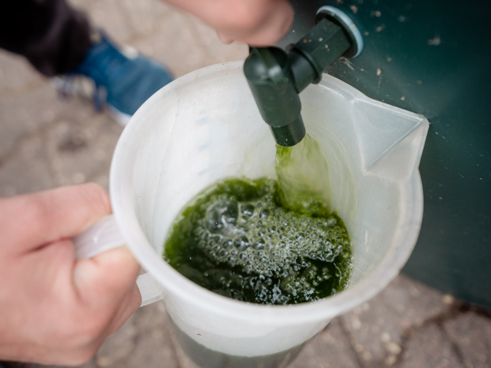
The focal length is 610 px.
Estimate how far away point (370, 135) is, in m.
0.338
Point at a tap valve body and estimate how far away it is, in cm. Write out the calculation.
Position in the image: (295, 74)
Opposite edges: (262, 117), (343, 13)
Span in pixels = √((343 - 262)² + (117 - 13)²) = 132 px
Real span ≈ 6.4 cm
Distance from the camera = focal length × real span / span in pixels = 610 × 6.4 / 132 = 29.6 cm
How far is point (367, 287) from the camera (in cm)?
28.2
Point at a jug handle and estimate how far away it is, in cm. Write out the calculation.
Position in the image: (109, 242)
Opposite edges: (88, 228), (161, 299)
Span in pixels = √((161 - 88)² + (299 - 228)²) = 102 px
Real span ≈ 5.2 cm
Distance from the camera = focal length × real span / span in pixels = 610 × 5.2 / 102 = 31.1 cm
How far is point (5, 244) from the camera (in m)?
0.293
